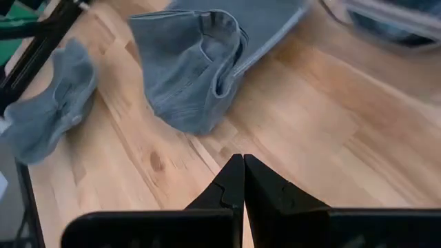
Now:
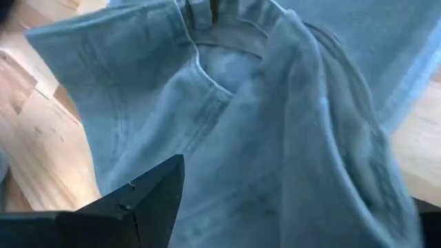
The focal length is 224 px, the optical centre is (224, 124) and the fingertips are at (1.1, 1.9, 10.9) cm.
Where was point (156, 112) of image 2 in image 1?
[176, 65]
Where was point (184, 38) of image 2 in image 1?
[196, 31]
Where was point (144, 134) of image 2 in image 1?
[169, 75]
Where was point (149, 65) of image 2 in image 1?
[176, 41]
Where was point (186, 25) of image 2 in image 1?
[198, 25]
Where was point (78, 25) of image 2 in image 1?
[151, 18]
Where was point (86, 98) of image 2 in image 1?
[146, 52]
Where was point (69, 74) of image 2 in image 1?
[143, 40]
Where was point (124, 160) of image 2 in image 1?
[158, 84]
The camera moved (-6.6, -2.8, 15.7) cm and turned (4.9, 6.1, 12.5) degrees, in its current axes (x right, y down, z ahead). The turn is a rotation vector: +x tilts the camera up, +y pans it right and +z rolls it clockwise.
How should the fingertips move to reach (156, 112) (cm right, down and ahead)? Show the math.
Same point in image 1: (176, 65)
Lens distortion: small, but the point shifts too little to triangulate reliably
Depth by eye: about 13.9 cm
Right of the camera = (x - centre x) * depth / focal length = (156 - 224) * 13.9 / 224 = -4.2 cm
Down from the camera = (y - centre y) * depth / focal length = (112 - 124) * 13.9 / 224 = -0.7 cm
Offset = (right, down, depth) - fingertips = (-4.2, -0.7, 13.9) - (1.1, 1.9, 10.9) = (-5.3, -2.6, 3.0) cm
Between the fingers? no
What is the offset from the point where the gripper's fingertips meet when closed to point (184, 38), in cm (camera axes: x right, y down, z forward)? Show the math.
Same point in image 1: (196, 31)
Lens distortion: small
With the camera's turn undone = (196, 31) rotated by (-4.9, -6.1, -12.5) degrees = (155, 61)
Shift in x = 155 - 184 = -29 px
Pixels from centre = 155 - 224 = -69 px
Depth = (focal length * move right - pixels from centre * move ahead) / shift = (224 * (-6.6) - (-69) * 15.7) / (-29) = (-1478.4 - (-1083.3)) / (-29) = -395.1 / (-29) = 13.6 cm
Right of the camera = (x - centre x) * depth / focal length = (184 - 224) * 13.6 / 224 = -2.4 cm
Down from the camera = (y - centre y) * depth / focal length = (38 - 124) * 13.6 / 224 = -5.2 cm
Offset = (right, down, depth) - fingertips = (-2.4, -5.2, 13.6) - (1.1, 1.9, 10.9) = (-3.5, -7.1, 2.7) cm
Between the fingers? no
